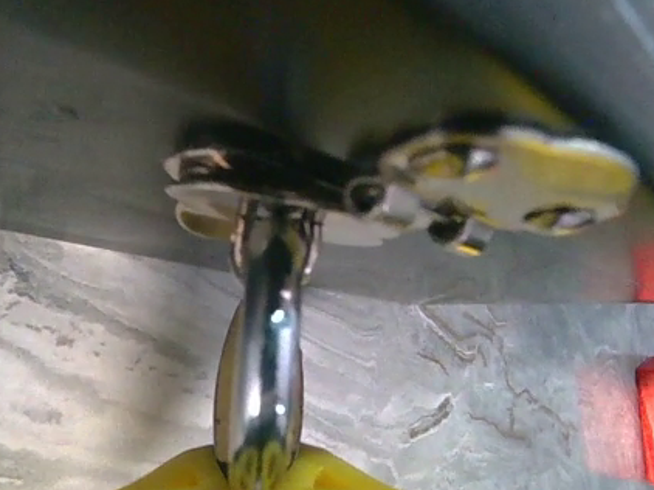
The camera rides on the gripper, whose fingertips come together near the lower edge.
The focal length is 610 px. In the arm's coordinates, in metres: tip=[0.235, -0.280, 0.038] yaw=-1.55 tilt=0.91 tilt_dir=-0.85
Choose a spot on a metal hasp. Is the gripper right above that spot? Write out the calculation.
Metal hasp: at (276, 239)
Going straight down, the gripper lands at: (152, 457)
Offset right in the image: about -0.020 m (measured in the arm's xy plane; from this camera angle, the point appears right of the landing spot)
Offset up in the image: about 0.034 m
Image right, in the arm's axes = (cos(yaw), sin(yaw)) = (cos(-1.55), sin(-1.55)) = (0.021, -1.000)
Image up, in the arm's axes = (-sin(yaw), cos(yaw)) = (1.000, 0.021)
Move = offset right * image right + offset up * image up = -0.020 * (0.021, -1.000) + 0.034 * (1.000, 0.021) = (0.034, 0.021) m
Target = tip + move = (0.235, -0.280) + (0.034, 0.021) = (0.269, -0.259) m
Length of the move = sqrt(0.034^2 + 0.021^2) = 0.040 m
Lined up (within 0.02 m)? 0.040 >= 0.02, so no
